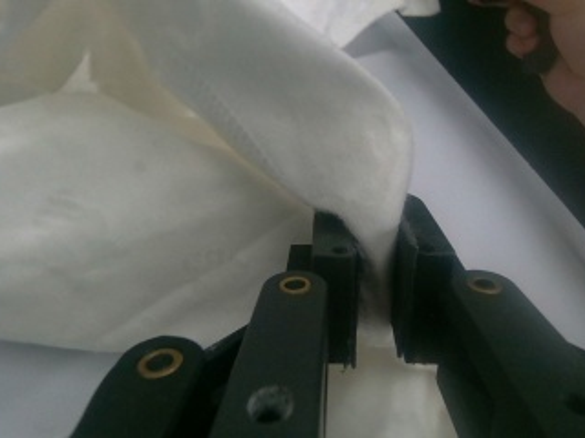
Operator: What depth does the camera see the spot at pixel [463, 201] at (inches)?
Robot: 10.6 in.
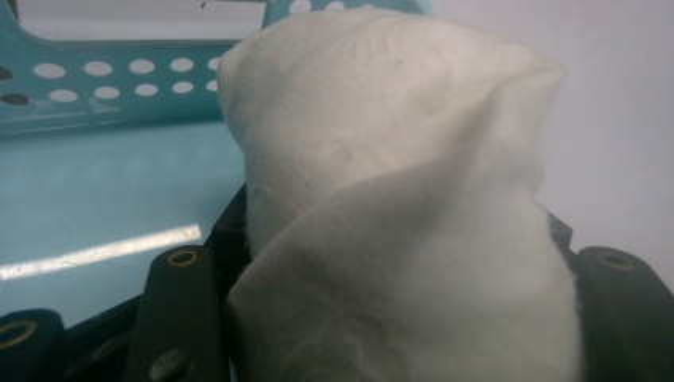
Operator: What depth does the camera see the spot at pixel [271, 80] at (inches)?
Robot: 3.0 in.
